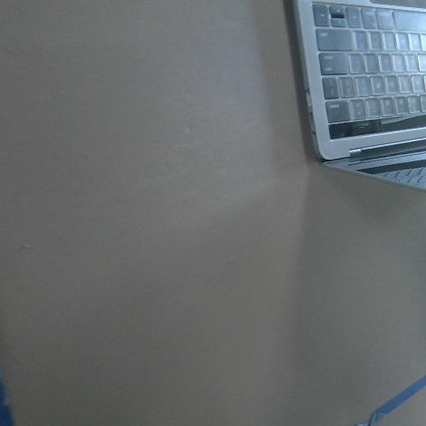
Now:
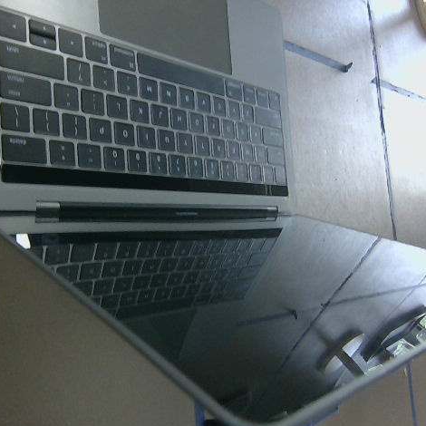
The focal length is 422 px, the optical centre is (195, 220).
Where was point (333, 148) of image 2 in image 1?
out of view
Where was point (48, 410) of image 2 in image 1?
[365, 297]
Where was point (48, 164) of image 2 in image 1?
[351, 120]
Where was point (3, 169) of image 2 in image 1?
[329, 129]
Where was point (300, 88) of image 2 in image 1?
out of view
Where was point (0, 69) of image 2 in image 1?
[319, 53]
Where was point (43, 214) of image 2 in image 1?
[353, 158]
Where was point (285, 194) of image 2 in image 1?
out of view
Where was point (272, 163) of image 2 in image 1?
out of view
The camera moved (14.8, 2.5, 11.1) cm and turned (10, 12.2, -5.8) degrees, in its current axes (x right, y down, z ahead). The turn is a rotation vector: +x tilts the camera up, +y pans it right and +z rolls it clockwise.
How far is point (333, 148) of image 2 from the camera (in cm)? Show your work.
In image 1: out of view, so can't triangulate
Depth ≈ 51.4 cm
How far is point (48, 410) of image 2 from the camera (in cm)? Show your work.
In image 1: (365, 297)
Lens distortion: small
Corrected for the turn = (365, 297) rotated by (-10, -12.2, 5.8) degrees = (261, 382)
Disparity in x = 261 - 48 = 213 px
Pixels from centre = 261 - 195 = 66 px
Depth = (focal length * move right - pixels from centre * move ahead) / disparity = (422 * 14.8 - 66 * 11.1) / 213 = (6245.6 - 732.6) / 213 = 5513 / 213 = 25.9 cm
